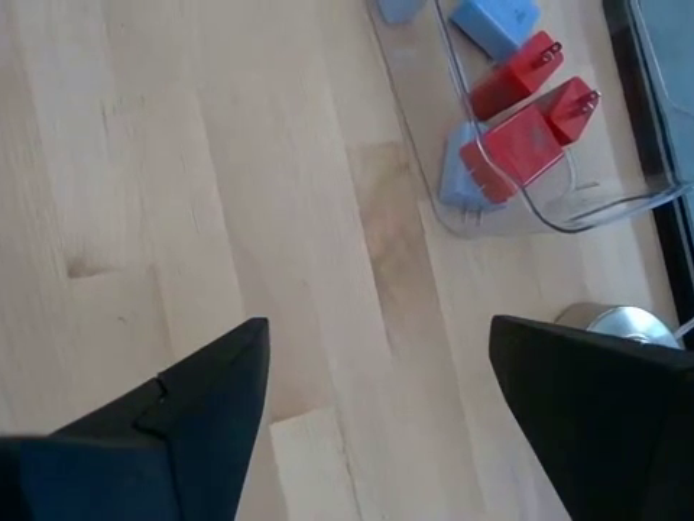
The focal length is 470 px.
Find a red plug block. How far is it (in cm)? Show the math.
Position in the image: (522, 146)
Edges: (476, 179), (551, 130)
Apparent size = √((551 - 476)² + (179 - 130)²) = 90 px
True size ≈ 6.1 cm
Depth = focal length · true size / apparent size = 470 · 6.1 / 90 = 31.9 cm
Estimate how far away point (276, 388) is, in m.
0.30
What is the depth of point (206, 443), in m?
0.07
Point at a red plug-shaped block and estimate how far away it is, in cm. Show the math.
Position in the image: (515, 80)
Edges: (504, 64), (530, 95)
Apparent size = √((530 - 504)² + (95 - 64)²) = 40 px
True size ≈ 2.8 cm
Depth = focal length · true size / apparent size = 470 · 2.8 / 40 = 32.9 cm
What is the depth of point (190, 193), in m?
0.30
